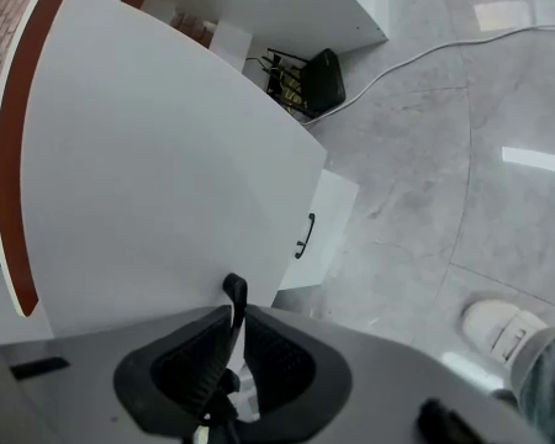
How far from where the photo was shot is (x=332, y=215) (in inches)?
19.59

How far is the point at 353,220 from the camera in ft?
1.78

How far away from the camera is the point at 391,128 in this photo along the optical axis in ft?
1.50

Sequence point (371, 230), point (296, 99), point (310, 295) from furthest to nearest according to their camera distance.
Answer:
1. point (296, 99)
2. point (310, 295)
3. point (371, 230)

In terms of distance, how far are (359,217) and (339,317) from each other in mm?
296

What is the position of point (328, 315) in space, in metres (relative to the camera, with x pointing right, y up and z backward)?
(0.167, -0.289, -0.563)

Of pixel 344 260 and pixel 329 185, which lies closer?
pixel 329 185

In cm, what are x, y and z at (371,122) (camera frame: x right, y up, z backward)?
(28.9, 28.6, -50.4)

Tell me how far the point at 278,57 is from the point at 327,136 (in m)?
0.52

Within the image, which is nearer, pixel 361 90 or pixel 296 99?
pixel 361 90

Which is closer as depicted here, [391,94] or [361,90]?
[391,94]

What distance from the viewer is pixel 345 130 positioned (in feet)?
1.90

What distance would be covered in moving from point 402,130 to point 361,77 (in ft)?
0.83

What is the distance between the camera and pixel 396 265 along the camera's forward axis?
0.43 m

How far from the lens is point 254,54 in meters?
0.69

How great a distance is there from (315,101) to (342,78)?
133 millimetres

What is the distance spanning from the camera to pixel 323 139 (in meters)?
0.65

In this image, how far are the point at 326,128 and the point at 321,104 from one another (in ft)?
0.31

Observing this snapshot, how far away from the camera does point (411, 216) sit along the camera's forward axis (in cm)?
41.9

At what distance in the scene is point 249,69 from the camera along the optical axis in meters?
0.73

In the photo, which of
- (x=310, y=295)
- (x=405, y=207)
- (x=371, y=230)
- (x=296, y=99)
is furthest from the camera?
(x=296, y=99)

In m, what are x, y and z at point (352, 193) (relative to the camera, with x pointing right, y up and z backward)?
(0.211, 0.079, -0.523)

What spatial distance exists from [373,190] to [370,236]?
0.12 m
